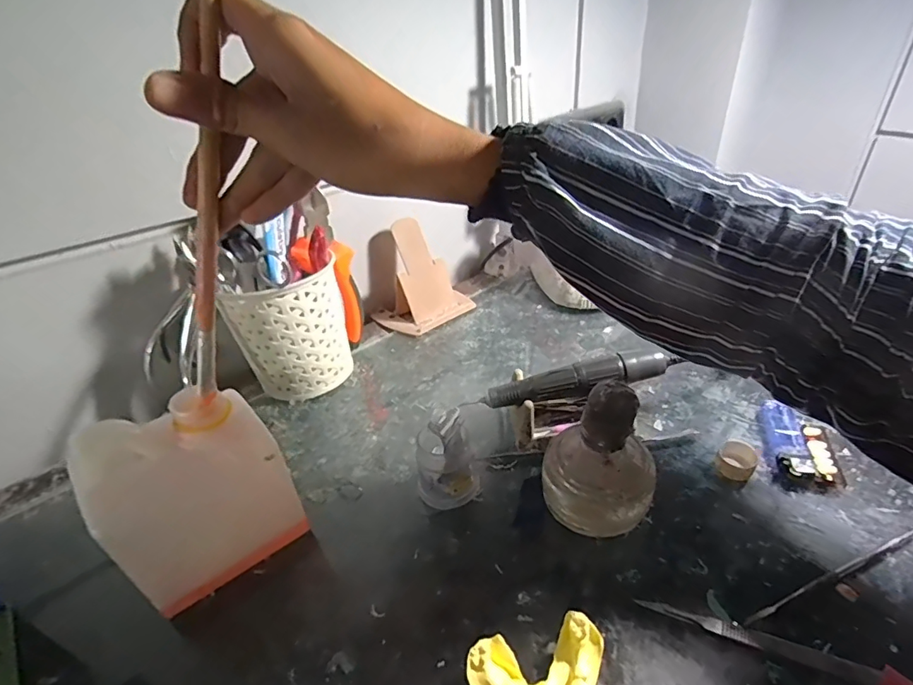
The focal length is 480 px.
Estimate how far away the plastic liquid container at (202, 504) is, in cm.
27.9
